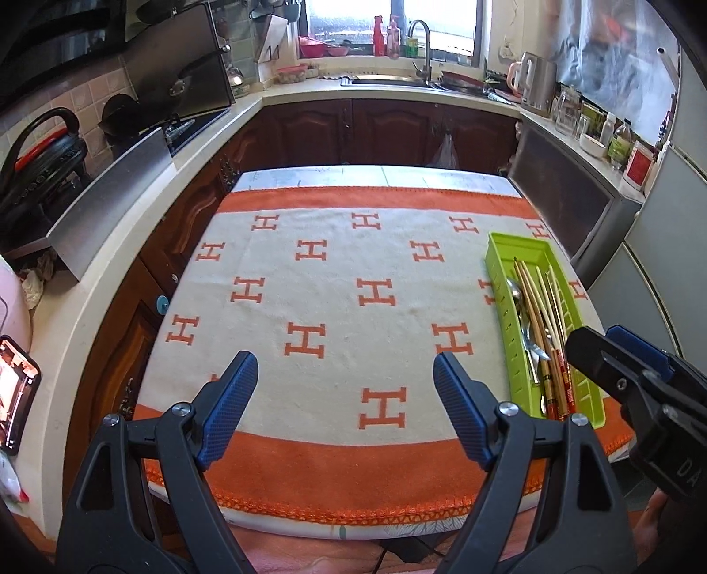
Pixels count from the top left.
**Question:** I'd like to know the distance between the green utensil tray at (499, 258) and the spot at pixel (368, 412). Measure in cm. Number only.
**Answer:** 25.3

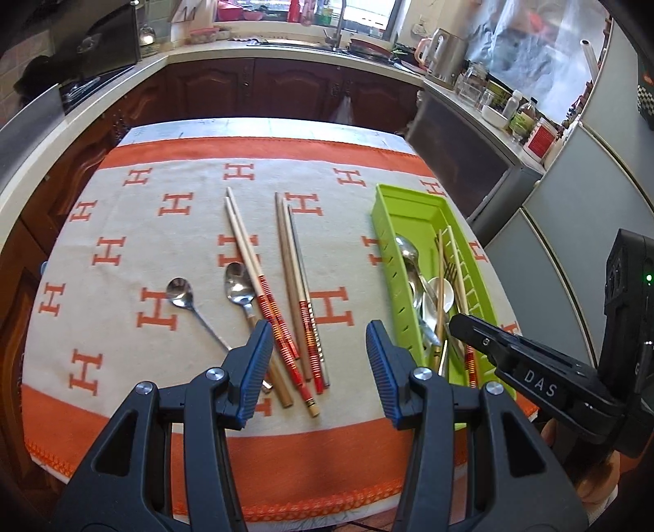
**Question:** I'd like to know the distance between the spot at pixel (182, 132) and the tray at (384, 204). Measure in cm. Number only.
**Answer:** 41.7

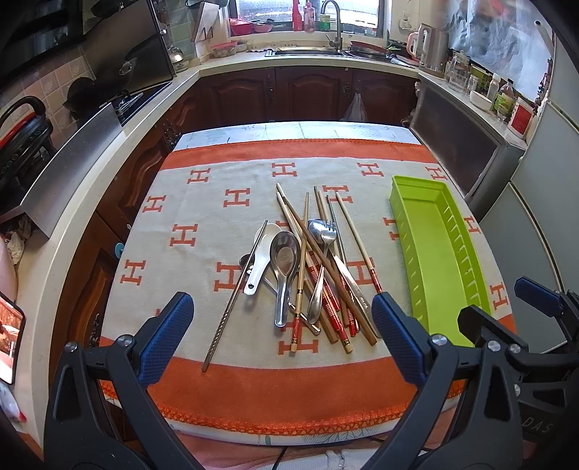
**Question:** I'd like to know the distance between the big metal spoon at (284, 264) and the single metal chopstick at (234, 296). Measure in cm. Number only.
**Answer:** 7.7

